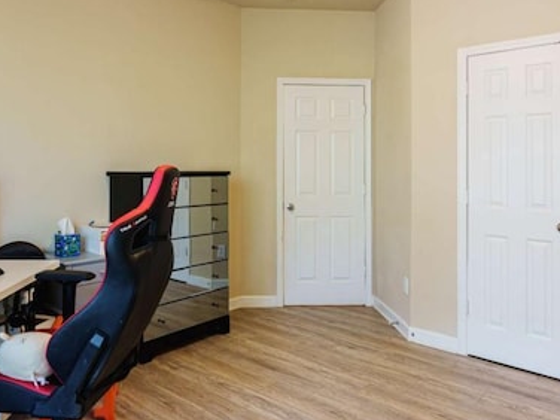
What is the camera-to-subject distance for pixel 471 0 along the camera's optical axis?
315cm

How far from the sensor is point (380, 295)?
419 cm

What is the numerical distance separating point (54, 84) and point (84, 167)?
0.59 metres

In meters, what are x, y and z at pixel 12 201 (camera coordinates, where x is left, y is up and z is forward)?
(1.67, 0.05, 2.68)

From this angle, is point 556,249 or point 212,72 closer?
point 556,249

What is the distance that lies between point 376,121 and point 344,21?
0.99m

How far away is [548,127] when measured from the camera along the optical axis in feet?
9.56

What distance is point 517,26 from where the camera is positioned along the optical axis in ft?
9.79

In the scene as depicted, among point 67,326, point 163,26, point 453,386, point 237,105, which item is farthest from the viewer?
point 237,105

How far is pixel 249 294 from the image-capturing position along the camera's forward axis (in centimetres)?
428

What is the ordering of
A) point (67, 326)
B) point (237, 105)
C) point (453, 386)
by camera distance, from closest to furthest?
1. point (67, 326)
2. point (453, 386)
3. point (237, 105)

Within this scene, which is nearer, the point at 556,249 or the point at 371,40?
the point at 556,249

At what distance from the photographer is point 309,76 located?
4.20 meters

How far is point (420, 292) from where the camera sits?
3492mm

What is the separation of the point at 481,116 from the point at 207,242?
2.20 metres

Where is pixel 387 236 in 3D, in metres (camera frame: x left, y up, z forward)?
(-0.93, -0.22, 3.98)

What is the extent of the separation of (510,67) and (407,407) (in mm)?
2240

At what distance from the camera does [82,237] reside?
2923 mm

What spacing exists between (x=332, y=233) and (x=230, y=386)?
198 cm

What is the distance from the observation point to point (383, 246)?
4.10 metres

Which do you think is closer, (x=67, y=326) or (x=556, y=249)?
(x=67, y=326)

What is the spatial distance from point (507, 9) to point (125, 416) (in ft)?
11.2

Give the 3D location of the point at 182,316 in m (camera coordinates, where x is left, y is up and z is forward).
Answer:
(0.73, -0.79, 3.31)
